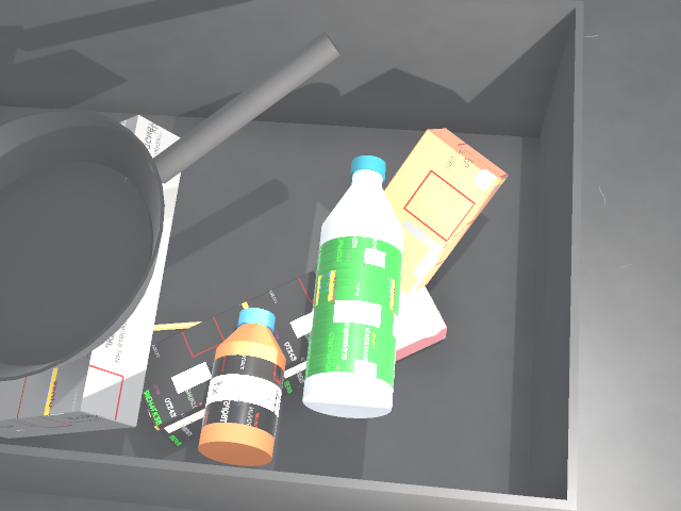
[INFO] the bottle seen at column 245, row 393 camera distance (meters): 0.771
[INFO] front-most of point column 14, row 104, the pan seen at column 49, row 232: pan seen at column 49, row 232
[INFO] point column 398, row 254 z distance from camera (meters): 0.815
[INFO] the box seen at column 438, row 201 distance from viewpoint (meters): 0.846
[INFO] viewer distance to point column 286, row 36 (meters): 0.882
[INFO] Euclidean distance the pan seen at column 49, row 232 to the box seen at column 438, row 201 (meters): 0.327
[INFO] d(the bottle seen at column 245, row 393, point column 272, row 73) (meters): 0.246
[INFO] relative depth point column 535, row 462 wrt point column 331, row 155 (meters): -0.167
